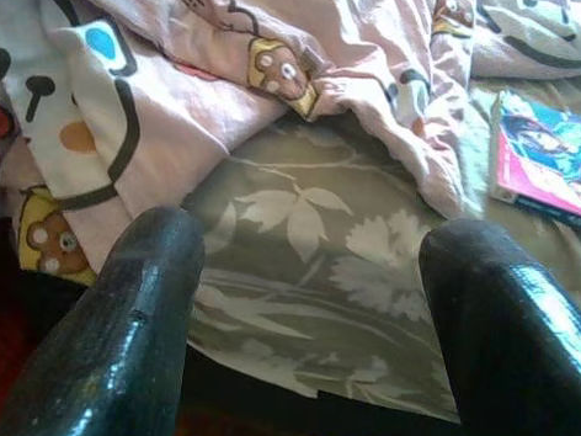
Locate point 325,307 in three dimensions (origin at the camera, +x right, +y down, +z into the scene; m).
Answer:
(0.030, 0.077, 0.434)

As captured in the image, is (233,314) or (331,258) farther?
(233,314)

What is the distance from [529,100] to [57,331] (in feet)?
1.708

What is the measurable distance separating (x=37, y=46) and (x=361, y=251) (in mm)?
287

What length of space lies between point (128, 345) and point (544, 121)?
0.499 meters

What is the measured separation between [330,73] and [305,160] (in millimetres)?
77

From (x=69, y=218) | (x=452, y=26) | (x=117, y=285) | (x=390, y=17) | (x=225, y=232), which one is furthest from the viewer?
(x=452, y=26)

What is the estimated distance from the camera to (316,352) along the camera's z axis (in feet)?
1.576

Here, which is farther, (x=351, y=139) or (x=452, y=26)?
(x=452, y=26)

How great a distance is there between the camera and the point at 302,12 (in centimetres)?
42.3

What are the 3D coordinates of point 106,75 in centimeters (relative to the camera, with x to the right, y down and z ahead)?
(-13.1, -10.1, 34.9)

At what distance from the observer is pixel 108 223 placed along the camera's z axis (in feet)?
1.159

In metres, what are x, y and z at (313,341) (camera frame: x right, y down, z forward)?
(0.021, 0.116, 0.469)

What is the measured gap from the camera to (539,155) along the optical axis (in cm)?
43.6

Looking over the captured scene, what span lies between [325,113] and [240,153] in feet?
0.244

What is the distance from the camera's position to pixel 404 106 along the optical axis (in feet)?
1.326

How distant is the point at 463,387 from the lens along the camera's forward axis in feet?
0.274

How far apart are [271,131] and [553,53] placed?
323mm

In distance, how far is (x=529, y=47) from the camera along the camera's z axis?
516mm

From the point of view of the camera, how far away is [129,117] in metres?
0.352

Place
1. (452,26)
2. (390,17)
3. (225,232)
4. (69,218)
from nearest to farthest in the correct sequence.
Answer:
(69,218) < (225,232) < (390,17) < (452,26)

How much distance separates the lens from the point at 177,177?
359mm

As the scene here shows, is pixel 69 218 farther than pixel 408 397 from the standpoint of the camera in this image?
No
